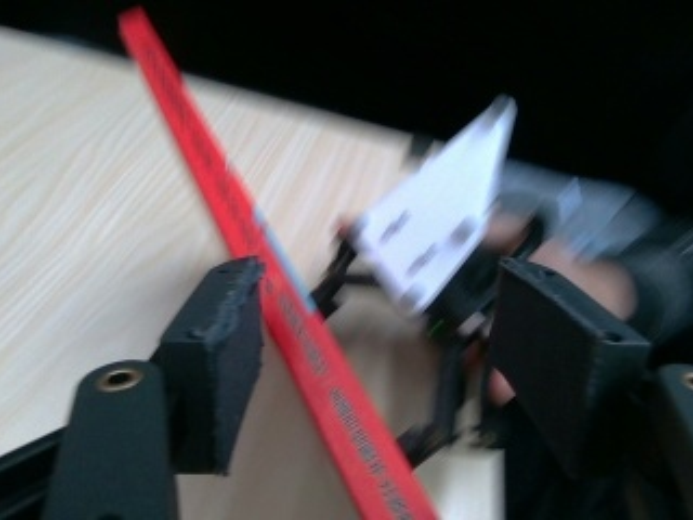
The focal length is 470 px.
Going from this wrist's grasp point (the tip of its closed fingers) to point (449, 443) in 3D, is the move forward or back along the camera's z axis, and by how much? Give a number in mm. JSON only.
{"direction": "forward", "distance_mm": 110}

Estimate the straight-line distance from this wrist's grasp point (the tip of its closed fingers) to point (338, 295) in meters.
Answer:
0.175

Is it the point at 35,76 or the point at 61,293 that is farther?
the point at 35,76

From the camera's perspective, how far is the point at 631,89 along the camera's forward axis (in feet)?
3.480

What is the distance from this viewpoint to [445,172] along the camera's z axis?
212 millimetres

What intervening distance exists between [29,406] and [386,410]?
7.66 inches

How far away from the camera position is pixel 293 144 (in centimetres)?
46.4

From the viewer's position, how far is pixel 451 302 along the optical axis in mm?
222

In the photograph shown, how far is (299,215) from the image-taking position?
39.0 cm

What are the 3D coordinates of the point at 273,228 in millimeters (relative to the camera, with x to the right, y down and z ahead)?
(-58, -25, 372)

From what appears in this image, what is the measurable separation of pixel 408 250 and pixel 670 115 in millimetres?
1208

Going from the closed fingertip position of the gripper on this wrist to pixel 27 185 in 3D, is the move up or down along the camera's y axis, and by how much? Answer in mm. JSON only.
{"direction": "up", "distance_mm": 65}

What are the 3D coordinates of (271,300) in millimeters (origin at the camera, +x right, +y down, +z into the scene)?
(-25, 13, 155)

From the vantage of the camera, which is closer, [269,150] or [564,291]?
[564,291]

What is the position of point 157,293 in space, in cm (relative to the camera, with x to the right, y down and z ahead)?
(-12.5, 2.2, 30.7)

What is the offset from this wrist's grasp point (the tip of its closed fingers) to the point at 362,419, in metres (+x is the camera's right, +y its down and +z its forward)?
(-0.004, 0.037, 0.016)

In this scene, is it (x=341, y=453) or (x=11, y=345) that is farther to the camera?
(x=11, y=345)

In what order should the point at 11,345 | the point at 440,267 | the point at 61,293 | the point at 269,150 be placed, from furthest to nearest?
1. the point at 269,150
2. the point at 61,293
3. the point at 11,345
4. the point at 440,267

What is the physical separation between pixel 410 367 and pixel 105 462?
26.4 cm

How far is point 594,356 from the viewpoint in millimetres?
71

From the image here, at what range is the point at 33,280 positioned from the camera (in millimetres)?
296

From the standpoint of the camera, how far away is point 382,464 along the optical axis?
0.121 m

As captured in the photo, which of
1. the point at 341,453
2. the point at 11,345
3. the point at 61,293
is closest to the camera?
the point at 341,453

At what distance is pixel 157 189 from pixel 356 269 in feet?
0.653

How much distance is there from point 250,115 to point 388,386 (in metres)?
0.328

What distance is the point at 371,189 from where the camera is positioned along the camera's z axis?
0.433m

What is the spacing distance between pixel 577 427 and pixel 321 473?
197 millimetres
